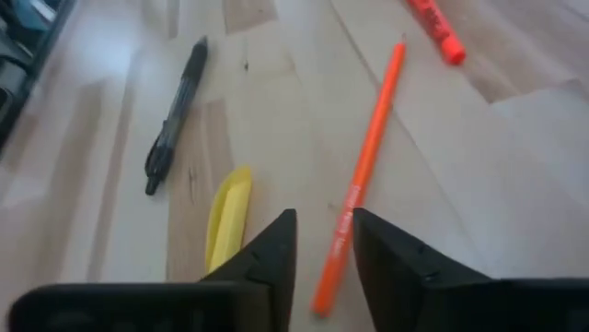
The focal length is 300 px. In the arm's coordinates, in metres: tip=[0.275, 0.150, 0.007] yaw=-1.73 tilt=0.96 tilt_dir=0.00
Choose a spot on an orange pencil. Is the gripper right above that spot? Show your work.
Orange pencil: pixel (334, 266)
Spot straight below the gripper: (332, 242)
Gap right in the image ~ 0.001 m
Gap up in the image ~ -0.010 m
Image right, in the arm's axes = (cos(yaw), sin(yaw)) = (cos(-1.73), sin(-1.73)) = (-0.159, -0.987)
Image up, in the arm's axes = (-sin(yaw), cos(yaw)) = (0.987, -0.159)
Move = gap right * image right + gap up * image up = 0.001 * (-0.159, -0.987) + (-0.010) * (0.987, -0.159) = (-0.010, 0.001) m
Target = tip + move = (0.275, 0.150) + (-0.010, 0.001) = (0.265, 0.151) m
Length of the move = sqrt((-0.010)**2 + 0.001**2) = 0.010 m
Lined up (within 0.02 m)? 0.010 < 0.02, so yes
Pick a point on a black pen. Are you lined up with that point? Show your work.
Black pen: pixel (160, 157)
Spot straight below the gripper: (332, 242)
Gap right in the image ~ -0.096 m
Gap up in the image ~ 0.055 m
Image right, in the arm's axes = (cos(yaw), sin(yaw)) = (cos(-1.73), sin(-1.73)) = (-0.159, -0.987)
Image up, in the arm's axes = (-sin(yaw), cos(yaw)) = (0.987, -0.159)
Move = gap right * image right + gap up * image up = -0.096 * (-0.159, -0.987) + 0.055 * (0.987, -0.159) = (0.070, 0.086) m
Target = tip + move = (0.275, 0.150) + (0.070, 0.086) = (0.345, 0.236) m
Length of the move = sqrt(0.070**2 + 0.086**2) = 0.111 m
Lined up (within 0.02 m)? 0.111 >= 0.02, so no
